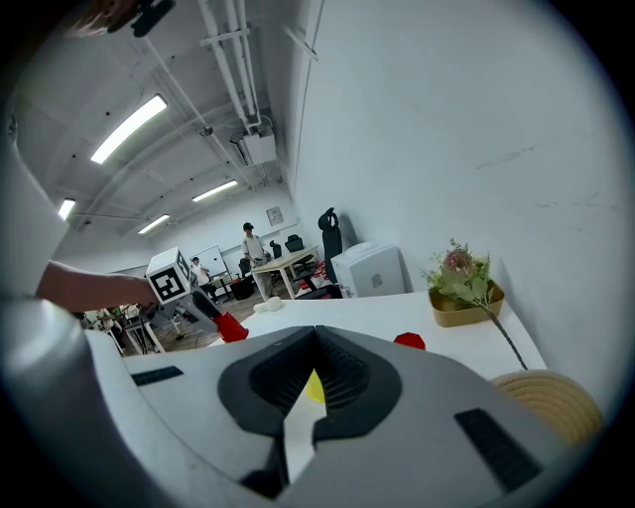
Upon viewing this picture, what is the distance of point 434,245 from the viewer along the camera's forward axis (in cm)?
48.7

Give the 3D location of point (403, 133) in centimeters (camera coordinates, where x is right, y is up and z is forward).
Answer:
(32.0, 42.9, 41.4)

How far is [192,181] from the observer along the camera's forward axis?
124.60 inches

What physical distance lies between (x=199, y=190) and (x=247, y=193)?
4.991ft

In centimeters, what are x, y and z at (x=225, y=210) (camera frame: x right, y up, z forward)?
(-300.1, 135.8, 450.2)

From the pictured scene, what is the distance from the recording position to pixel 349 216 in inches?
46.11

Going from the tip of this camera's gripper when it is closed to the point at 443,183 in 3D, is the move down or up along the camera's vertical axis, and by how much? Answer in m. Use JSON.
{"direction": "up", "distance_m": 0.269}

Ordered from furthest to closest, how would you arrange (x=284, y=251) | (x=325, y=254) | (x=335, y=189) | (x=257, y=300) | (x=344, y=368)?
(x=284, y=251) > (x=257, y=300) > (x=325, y=254) > (x=335, y=189) > (x=344, y=368)

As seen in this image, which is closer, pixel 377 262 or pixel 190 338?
pixel 377 262

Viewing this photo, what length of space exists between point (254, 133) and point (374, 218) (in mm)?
2562

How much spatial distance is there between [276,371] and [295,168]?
2960 millimetres

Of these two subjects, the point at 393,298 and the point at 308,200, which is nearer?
the point at 393,298

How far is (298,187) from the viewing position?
114.27 inches

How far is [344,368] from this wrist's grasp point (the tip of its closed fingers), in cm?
4.5

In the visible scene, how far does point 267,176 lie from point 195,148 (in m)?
2.29

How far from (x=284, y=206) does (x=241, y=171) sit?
1.83 m

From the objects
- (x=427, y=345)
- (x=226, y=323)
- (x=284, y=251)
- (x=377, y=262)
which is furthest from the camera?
(x=284, y=251)

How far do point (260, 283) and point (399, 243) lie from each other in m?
2.77

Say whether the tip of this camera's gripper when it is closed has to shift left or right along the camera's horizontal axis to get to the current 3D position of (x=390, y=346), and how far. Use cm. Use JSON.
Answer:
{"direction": "right", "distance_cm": 5.0}

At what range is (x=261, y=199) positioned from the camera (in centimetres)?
469.4

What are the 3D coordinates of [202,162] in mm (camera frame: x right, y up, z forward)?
(-2663, 2115, 2745)

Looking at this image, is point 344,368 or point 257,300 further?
point 257,300

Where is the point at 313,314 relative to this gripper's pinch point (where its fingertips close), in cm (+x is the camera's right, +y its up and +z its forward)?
(-0.1, -17.4, 41.1)

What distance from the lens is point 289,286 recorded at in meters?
2.25

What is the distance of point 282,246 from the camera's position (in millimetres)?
4885

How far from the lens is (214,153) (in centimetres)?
264.8

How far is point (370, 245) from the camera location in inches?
31.21
